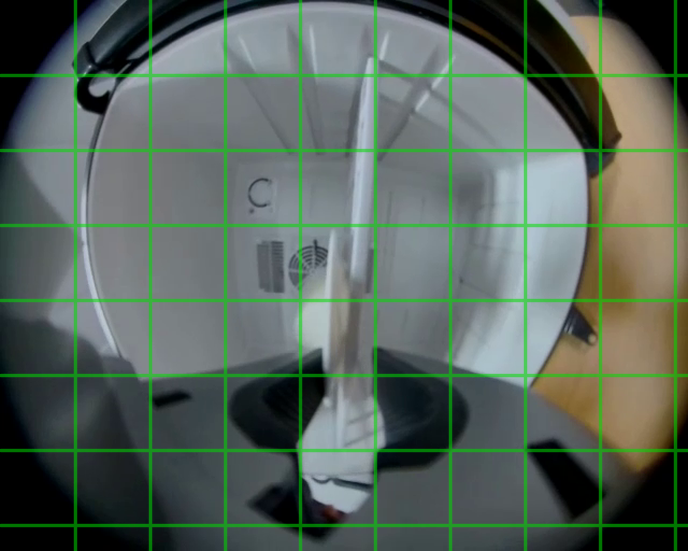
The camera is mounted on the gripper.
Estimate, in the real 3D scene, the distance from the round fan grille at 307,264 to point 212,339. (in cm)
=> 17.6 cm
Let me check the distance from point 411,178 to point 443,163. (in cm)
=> 5.7 cm
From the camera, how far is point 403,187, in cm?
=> 22.6 cm
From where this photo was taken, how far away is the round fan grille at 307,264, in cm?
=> 24.0 cm
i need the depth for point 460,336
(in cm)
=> 22.7 cm
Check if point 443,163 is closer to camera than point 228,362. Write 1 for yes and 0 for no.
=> 1
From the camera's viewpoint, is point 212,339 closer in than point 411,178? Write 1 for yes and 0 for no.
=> 1
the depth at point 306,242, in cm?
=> 23.8 cm
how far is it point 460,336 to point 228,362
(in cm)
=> 37.8 cm
